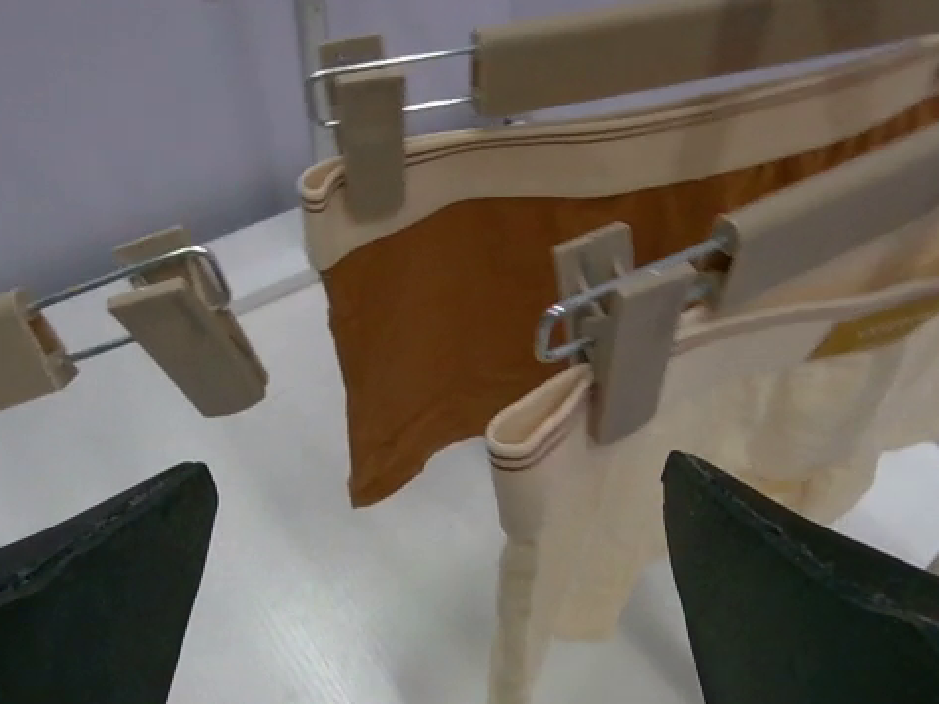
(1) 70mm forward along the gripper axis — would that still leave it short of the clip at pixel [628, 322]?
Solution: No
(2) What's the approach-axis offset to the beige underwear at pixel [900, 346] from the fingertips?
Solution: Approximately 9.1cm
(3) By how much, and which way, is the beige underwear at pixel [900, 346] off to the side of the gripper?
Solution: Right: 15.1cm
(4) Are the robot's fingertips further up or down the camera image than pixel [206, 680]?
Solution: Up
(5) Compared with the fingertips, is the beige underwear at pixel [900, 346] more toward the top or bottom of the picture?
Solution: Top
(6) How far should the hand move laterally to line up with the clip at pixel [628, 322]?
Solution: Right: 4.2cm
